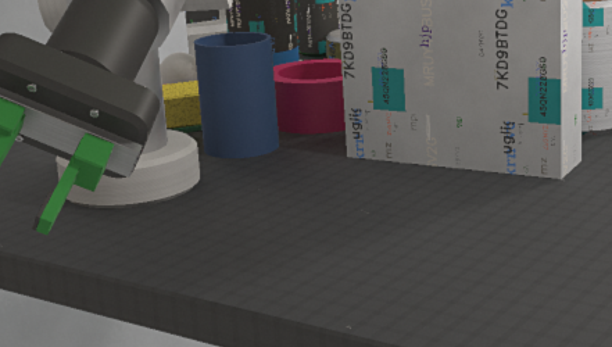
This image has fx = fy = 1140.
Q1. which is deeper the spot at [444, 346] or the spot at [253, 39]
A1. spot at [253, 39]

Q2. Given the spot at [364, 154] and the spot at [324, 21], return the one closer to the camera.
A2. spot at [364, 154]

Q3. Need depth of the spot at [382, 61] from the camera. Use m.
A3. 0.935

